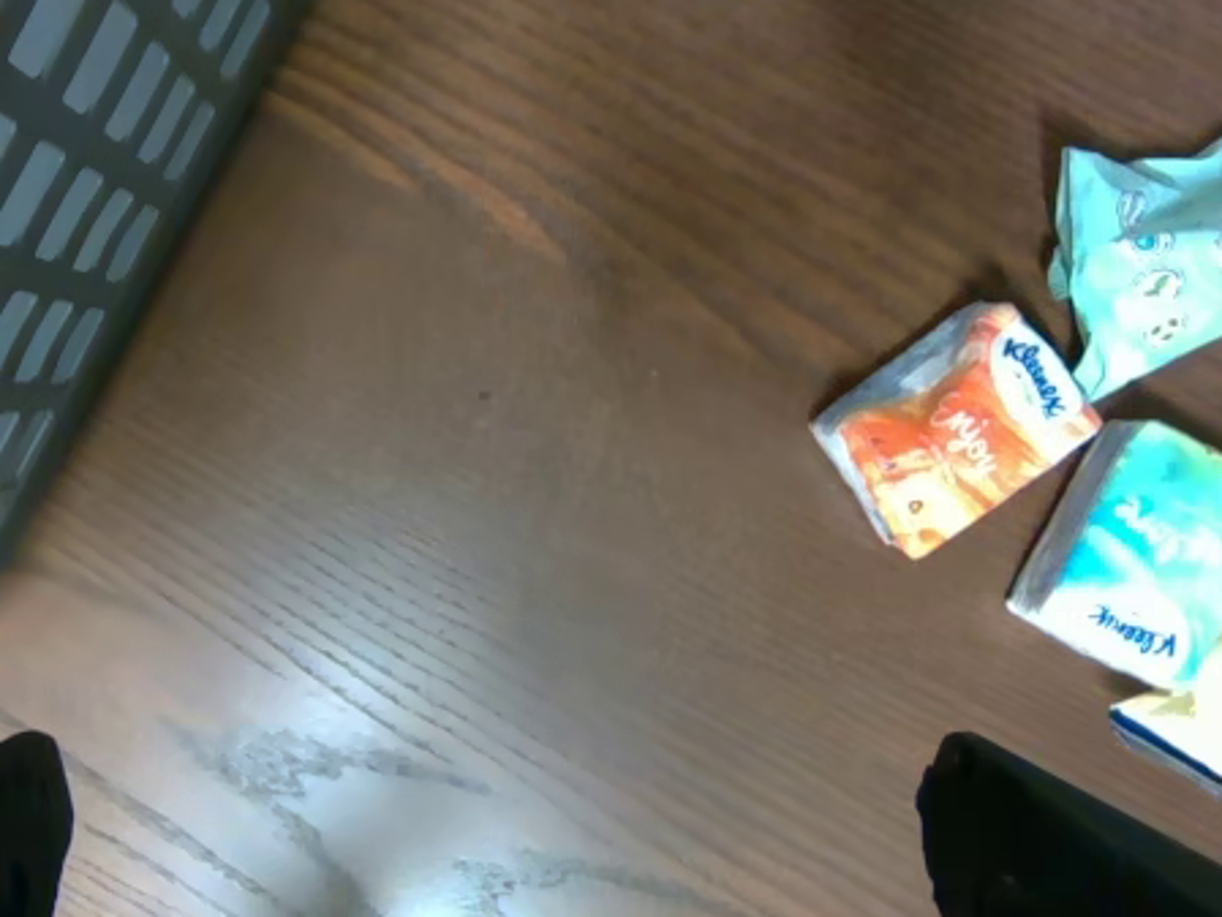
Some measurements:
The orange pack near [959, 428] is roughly 8 centimetres across.
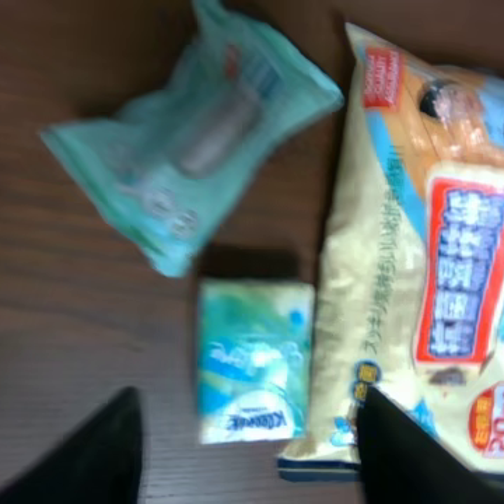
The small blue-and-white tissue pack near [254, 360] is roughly 5 centimetres across.
